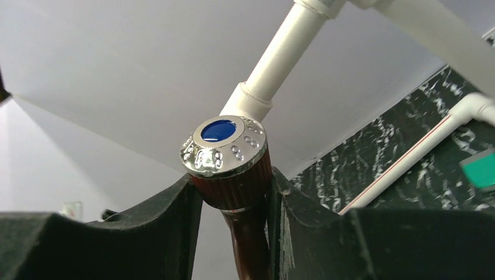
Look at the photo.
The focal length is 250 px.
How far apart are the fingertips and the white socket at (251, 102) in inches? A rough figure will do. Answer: 3 inches.
